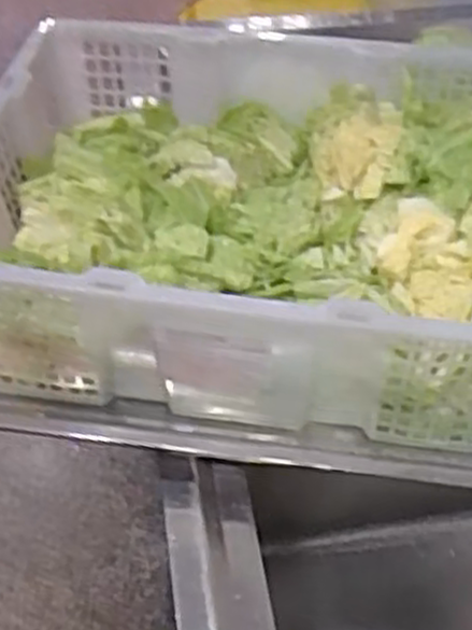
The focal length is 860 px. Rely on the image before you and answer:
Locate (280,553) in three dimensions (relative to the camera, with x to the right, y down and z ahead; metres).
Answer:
(0.045, 0.246, 0.879)

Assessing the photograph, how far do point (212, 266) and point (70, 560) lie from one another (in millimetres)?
974

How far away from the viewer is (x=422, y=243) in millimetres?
692

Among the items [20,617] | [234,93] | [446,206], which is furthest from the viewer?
[20,617]

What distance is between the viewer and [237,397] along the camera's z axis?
0.667 meters

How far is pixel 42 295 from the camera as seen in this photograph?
61.3 centimetres

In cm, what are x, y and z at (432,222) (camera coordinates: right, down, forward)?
(15.8, -7.4, 68.9)

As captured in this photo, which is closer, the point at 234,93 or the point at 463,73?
the point at 463,73

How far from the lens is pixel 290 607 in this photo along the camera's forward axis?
2.778ft

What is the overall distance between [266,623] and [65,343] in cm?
25.4

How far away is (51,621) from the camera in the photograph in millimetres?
1410

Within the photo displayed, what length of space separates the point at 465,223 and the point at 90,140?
375 millimetres

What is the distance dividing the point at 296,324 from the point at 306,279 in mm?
157

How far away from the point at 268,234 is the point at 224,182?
0.254 ft

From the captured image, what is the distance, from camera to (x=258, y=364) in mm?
618

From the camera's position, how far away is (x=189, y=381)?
0.663 meters

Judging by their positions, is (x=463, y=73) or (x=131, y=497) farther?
(x=131, y=497)

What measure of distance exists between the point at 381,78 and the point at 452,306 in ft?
0.836

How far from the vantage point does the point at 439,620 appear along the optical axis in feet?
2.777

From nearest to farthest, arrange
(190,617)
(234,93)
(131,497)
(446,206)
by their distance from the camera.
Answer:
1. (190,617)
2. (446,206)
3. (234,93)
4. (131,497)

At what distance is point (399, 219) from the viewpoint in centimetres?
69.8

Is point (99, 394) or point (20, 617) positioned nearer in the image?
point (99, 394)

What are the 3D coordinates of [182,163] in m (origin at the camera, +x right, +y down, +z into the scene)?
(-0.050, -0.141, 0.808)
